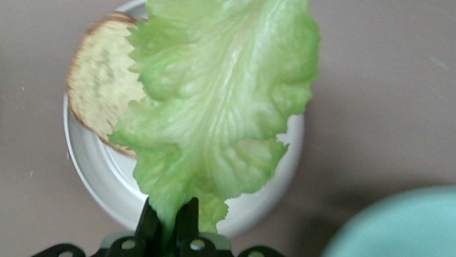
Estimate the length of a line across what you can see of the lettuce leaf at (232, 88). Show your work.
Real size ≈ 6.9 cm
Edges: (135, 70), (307, 103)
Size in pixels = √((307 - 135)² + (103 - 70)²) = 175 px
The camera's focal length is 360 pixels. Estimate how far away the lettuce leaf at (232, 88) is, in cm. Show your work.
Depth = focal length · real size / size in pixels = 360 · 6.9 / 175 = 14.2 cm
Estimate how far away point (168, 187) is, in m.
0.141
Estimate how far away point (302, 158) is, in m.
0.281
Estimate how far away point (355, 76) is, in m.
0.271
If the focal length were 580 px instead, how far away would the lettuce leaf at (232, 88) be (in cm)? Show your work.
Depth = focal length · real size / size in pixels = 580 · 6.9 / 175 = 22.9 cm
